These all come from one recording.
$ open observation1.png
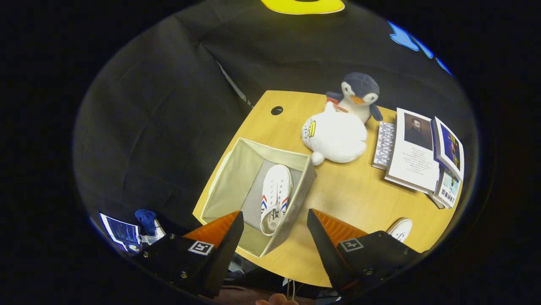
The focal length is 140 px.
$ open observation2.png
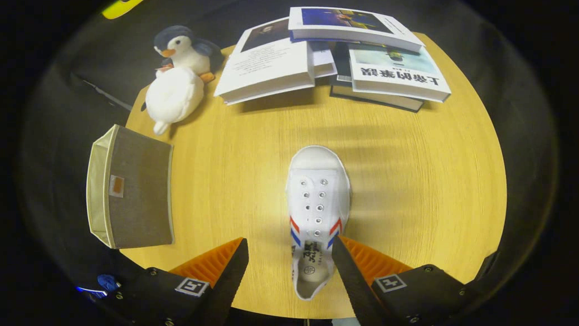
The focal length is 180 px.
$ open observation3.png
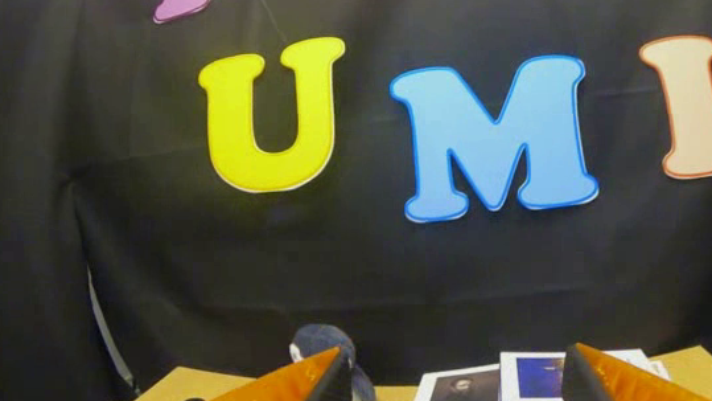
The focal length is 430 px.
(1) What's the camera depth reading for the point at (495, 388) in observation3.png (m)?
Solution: 0.567 m
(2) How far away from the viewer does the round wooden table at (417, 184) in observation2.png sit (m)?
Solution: 0.238 m
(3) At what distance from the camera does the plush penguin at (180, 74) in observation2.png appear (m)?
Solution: 0.316 m
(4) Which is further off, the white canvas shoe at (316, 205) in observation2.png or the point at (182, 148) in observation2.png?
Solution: the point at (182, 148) in observation2.png
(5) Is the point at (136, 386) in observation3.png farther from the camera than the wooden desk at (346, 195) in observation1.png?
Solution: yes
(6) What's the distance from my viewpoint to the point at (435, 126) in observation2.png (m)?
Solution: 0.249 m
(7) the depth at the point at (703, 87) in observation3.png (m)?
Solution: 0.594 m
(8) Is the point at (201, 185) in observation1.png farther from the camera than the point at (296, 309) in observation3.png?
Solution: yes
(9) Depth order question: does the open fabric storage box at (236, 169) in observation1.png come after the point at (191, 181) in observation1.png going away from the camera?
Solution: no
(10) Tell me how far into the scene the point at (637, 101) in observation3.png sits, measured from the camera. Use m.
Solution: 0.647 m
